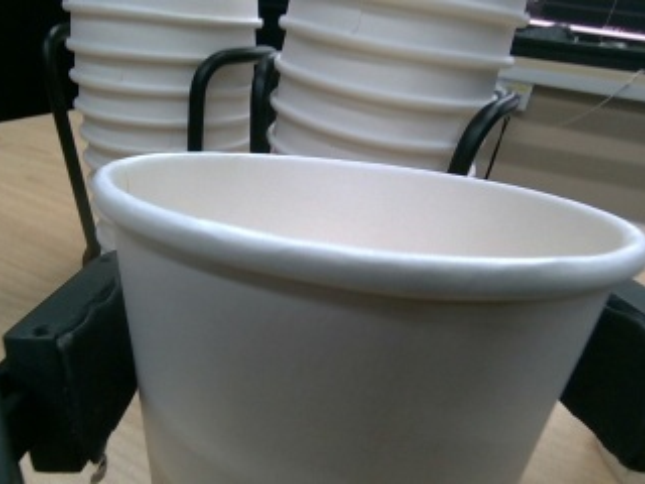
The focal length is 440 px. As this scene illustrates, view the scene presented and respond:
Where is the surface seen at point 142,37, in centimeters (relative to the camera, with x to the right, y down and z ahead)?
(-7.0, -8.0, 16.6)

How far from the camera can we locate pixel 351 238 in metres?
0.104

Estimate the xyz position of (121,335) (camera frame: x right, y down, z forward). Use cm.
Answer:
(-3.3, 1.6, 7.1)

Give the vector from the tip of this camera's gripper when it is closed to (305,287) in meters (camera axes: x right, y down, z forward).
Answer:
(-0.005, -0.002, -0.070)

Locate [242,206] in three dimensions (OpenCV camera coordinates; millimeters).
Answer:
(-18, -8, 95)

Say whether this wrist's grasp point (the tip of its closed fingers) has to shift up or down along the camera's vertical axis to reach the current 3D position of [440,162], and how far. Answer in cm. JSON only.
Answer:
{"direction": "up", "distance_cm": 3.3}

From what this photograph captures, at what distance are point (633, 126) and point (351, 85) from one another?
154.9 centimetres

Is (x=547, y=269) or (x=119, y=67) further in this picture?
(x=119, y=67)

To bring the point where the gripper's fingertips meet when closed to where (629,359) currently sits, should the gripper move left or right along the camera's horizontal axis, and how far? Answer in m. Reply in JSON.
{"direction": "right", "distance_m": 0.043}

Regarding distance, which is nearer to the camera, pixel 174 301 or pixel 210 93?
pixel 174 301

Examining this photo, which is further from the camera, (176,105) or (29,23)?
(29,23)

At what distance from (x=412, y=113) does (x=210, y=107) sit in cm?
9.0

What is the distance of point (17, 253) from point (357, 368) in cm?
28.1

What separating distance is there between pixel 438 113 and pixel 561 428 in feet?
0.489

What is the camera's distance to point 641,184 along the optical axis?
55.13 inches

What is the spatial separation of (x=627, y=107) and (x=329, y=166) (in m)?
1.572

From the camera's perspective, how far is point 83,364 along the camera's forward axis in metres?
0.061

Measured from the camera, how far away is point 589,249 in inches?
2.98

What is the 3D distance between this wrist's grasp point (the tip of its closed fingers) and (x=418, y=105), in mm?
61

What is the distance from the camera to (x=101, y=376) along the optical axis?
0.066 m

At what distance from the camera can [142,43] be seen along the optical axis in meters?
0.167

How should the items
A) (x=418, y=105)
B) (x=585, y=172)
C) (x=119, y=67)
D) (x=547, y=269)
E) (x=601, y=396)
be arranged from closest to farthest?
1. (x=547, y=269)
2. (x=601, y=396)
3. (x=418, y=105)
4. (x=119, y=67)
5. (x=585, y=172)

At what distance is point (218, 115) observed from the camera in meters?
0.189

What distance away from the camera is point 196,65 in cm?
17.5

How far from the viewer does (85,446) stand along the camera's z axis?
0.205 feet

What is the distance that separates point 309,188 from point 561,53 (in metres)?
1.172

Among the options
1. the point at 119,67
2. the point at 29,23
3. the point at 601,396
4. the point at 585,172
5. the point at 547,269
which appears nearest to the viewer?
the point at 547,269
